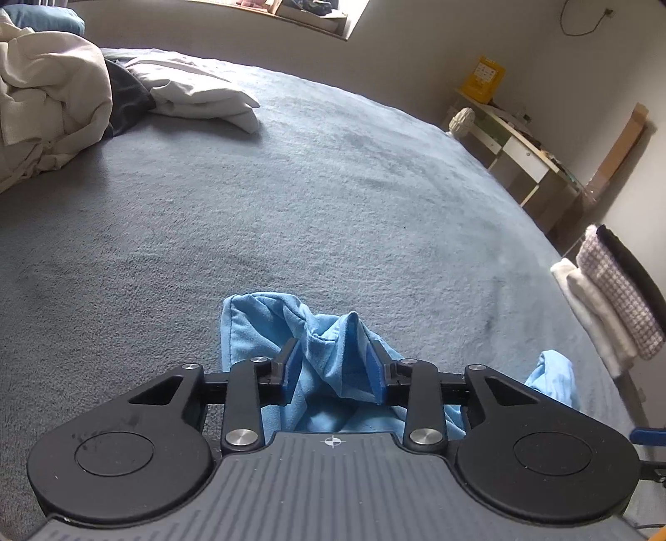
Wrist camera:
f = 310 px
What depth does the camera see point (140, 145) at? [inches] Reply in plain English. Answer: The estimated depth of point (140, 145) from the camera is 11.5 inches.
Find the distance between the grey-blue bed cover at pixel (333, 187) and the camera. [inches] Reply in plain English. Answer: The z-distance from the camera to the grey-blue bed cover at pixel (333, 187) is 15.1 inches.
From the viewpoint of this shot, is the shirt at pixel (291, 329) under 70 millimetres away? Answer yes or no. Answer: No.
